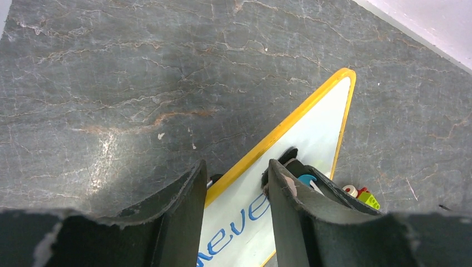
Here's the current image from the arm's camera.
Question: How far do the arm's fingertips sit from the whiteboard at (236,237)?
A: 3.6 inches
B: 10.3 inches
C: 2.1 inches
D: 6.1 inches
Answer: A

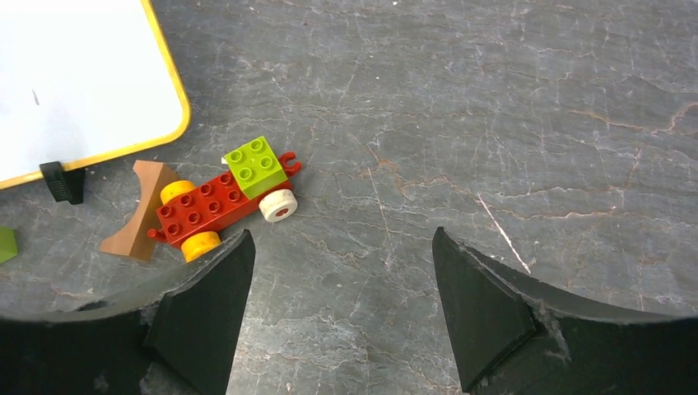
Question: How far do the arm's fingertips sit from the board at (95,103)?
A: 5.9 inches
B: 9.5 inches
Answer: B

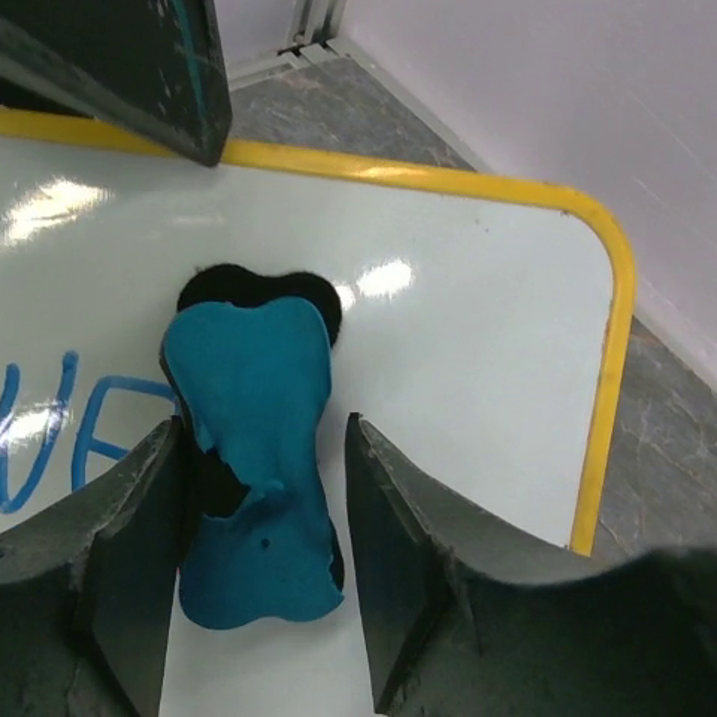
Question: How far do the arm's fingertips sit from the blue eraser at (242,354)?
A: 1.1 inches
B: 2.1 inches
Answer: A

